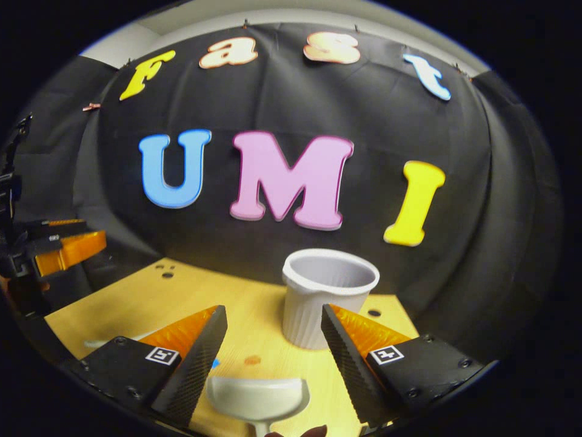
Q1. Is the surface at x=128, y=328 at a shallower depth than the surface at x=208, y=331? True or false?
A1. false

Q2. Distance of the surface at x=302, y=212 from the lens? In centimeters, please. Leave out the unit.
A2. 59.0

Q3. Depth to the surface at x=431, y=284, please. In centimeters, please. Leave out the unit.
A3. 59.6

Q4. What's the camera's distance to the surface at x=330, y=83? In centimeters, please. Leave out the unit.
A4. 45.1

